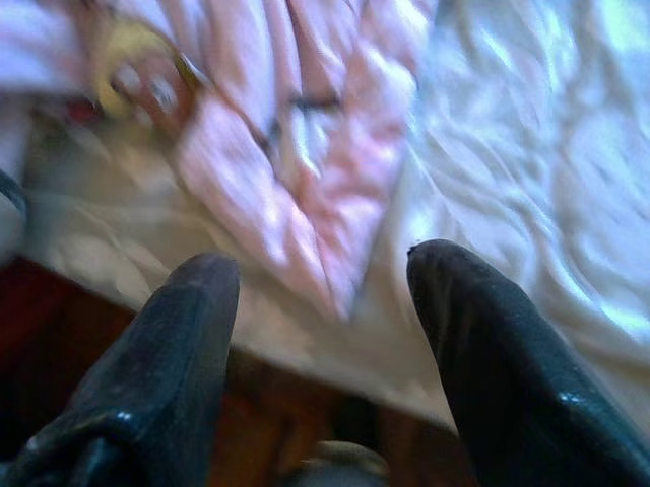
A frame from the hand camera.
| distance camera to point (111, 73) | 0.220 m |
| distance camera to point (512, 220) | 0.265 m |
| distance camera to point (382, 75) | 0.243 m |
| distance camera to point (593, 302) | 0.258 m |
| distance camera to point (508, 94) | 0.273 m |
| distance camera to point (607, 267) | 0.259 m |
